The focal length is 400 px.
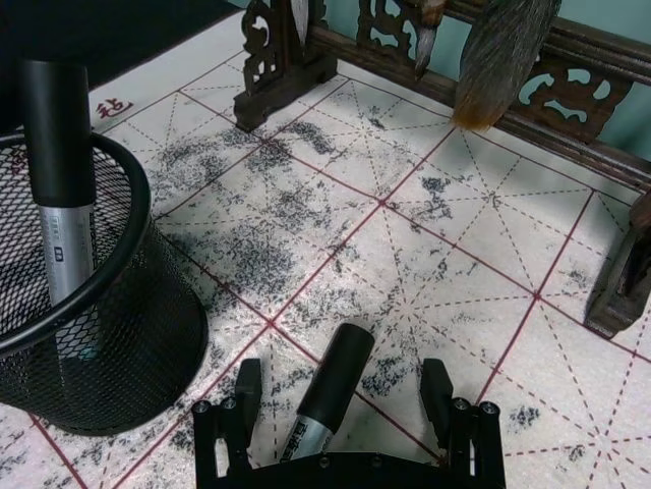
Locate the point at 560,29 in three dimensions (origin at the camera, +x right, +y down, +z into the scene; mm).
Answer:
(101, -91, 168)

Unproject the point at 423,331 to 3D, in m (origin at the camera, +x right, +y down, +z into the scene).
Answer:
(0.050, 0.043, 0.199)

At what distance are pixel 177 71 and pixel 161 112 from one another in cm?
5.4

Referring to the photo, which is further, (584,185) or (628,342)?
(584,185)

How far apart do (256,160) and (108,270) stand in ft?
0.57

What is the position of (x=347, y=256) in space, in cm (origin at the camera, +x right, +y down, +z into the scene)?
(1.4, 0.6, 22.5)

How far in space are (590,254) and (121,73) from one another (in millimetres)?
368

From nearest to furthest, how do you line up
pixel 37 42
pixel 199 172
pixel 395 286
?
1. pixel 395 286
2. pixel 199 172
3. pixel 37 42

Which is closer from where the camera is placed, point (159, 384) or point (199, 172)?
point (159, 384)

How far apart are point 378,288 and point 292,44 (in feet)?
0.58

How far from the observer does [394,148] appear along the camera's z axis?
27.6 centimetres

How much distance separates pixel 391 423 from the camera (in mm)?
176

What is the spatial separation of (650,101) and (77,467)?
0.35 metres

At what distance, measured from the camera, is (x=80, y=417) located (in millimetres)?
152

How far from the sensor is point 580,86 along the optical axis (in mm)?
180

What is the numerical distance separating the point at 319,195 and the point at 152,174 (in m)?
0.11

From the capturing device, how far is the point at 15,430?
17.3cm

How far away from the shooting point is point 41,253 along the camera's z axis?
203 mm

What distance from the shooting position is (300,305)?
8.17 inches

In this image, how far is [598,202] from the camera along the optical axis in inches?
9.79

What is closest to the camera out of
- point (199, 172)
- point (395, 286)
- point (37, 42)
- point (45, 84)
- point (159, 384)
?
point (45, 84)

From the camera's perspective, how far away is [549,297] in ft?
0.69

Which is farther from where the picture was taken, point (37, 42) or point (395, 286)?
point (37, 42)
